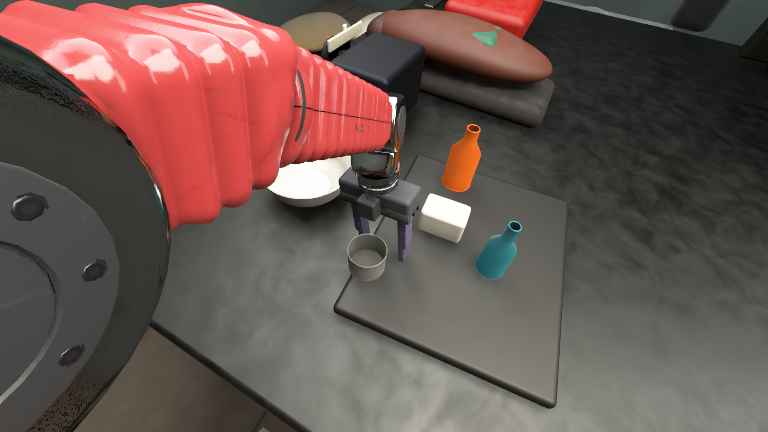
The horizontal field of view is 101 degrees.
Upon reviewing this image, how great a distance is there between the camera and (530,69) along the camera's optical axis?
35.84 inches

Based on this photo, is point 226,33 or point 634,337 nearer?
point 226,33

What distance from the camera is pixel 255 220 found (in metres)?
0.68

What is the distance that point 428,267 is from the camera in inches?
23.95

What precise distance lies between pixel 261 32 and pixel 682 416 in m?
0.74

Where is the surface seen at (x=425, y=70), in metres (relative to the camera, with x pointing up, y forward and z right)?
(0.468, 1.026, 0.134)

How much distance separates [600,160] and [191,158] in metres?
1.03

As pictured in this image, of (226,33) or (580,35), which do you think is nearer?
(226,33)

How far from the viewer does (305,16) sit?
2.79 m

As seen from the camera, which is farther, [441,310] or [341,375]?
[441,310]

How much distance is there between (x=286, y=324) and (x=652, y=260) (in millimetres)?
760

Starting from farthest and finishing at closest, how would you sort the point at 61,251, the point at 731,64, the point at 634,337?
the point at 731,64 → the point at 634,337 → the point at 61,251

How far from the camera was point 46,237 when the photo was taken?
0.06m

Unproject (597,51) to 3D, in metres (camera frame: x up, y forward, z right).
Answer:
(0.697, 1.350, 0.905)

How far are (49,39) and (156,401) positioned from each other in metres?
1.45

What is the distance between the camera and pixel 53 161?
6.0 cm

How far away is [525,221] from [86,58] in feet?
2.39

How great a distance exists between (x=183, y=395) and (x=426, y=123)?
1261 mm

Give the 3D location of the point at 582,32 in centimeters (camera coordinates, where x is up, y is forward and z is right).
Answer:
(84.9, 147.4, 91.8)

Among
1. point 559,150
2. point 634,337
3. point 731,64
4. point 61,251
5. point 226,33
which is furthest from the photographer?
point 731,64

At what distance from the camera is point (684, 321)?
0.60m

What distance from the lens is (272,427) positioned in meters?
1.10

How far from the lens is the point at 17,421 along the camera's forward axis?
67 millimetres
